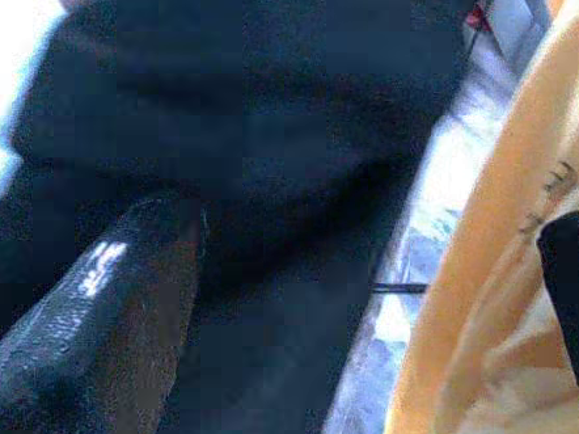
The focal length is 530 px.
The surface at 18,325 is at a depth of seven centimetres.
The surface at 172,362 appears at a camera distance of nine centimetres.
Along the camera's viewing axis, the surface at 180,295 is nine centimetres out.
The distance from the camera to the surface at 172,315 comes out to eight centimetres.
